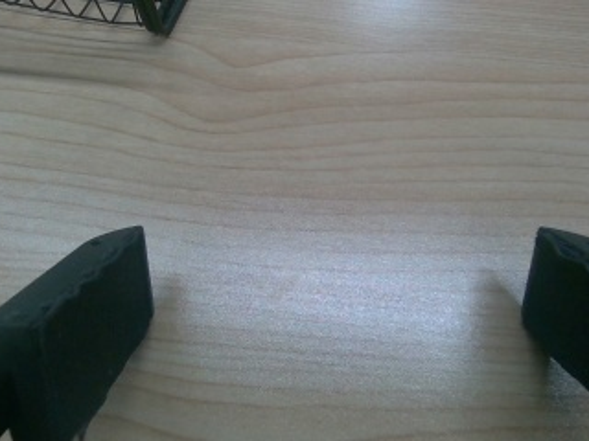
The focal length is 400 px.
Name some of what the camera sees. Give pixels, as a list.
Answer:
- basket [155, 15]

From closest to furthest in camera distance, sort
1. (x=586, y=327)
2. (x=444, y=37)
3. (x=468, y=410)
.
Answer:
(x=586, y=327), (x=468, y=410), (x=444, y=37)

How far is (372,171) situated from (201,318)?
2.52 inches

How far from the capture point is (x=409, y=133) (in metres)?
0.126

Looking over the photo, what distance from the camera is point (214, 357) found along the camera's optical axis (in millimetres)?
97

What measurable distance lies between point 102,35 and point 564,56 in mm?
167

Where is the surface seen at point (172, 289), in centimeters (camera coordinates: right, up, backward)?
(-3.2, -1.8, -10.5)

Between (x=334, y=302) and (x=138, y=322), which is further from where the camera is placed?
(x=334, y=302)

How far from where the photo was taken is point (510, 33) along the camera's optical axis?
0.475ft

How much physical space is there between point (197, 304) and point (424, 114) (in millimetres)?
91

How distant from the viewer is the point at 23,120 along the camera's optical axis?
0.130m

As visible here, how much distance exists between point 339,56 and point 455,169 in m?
0.058

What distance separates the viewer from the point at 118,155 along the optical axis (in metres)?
0.124

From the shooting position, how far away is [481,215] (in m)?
0.112

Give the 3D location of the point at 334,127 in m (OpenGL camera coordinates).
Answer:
(0.013, 0.030, -0.127)

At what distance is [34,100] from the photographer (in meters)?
0.134

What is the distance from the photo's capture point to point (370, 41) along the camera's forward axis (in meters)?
0.144

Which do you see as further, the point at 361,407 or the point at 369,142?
the point at 369,142
